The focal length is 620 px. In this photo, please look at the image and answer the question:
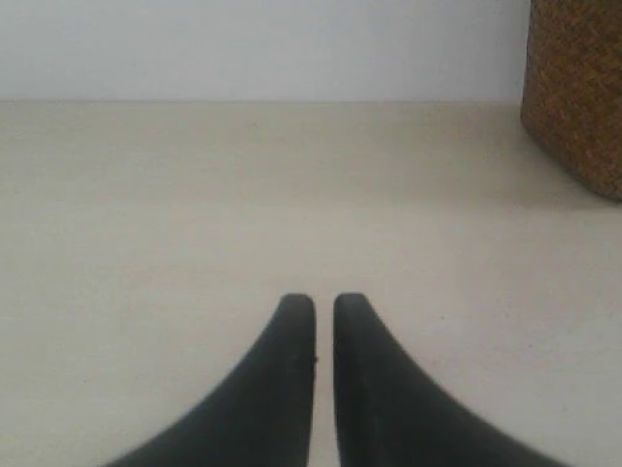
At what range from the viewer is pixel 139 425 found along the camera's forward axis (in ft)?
1.074

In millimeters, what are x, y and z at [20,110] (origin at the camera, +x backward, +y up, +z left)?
(-638, 125, 292)

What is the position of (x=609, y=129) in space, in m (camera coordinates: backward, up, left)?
(-0.457, 0.077, -0.221)

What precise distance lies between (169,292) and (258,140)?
214 mm

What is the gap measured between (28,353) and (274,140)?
28.7 centimetres

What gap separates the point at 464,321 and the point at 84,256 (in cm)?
25.9

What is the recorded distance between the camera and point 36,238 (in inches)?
18.03

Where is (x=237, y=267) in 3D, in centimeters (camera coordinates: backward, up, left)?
(-42.7, -2.3, 5.0)

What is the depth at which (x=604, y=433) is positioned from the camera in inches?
12.46

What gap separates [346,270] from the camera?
0.422 m

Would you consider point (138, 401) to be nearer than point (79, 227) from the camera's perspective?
Yes

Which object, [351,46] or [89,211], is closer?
[89,211]

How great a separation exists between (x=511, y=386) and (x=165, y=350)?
0.634 ft

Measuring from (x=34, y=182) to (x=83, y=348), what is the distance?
209mm

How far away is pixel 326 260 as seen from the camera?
0.431m

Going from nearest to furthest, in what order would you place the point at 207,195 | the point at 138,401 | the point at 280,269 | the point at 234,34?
1. the point at 138,401
2. the point at 280,269
3. the point at 207,195
4. the point at 234,34

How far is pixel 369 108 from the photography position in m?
0.633

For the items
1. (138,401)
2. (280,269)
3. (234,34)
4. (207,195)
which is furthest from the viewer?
(234,34)

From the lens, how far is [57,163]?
1.796ft

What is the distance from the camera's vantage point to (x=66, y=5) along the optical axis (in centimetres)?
60.0

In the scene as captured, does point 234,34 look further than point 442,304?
Yes

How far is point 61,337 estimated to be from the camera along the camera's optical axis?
378mm

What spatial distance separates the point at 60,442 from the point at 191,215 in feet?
0.649
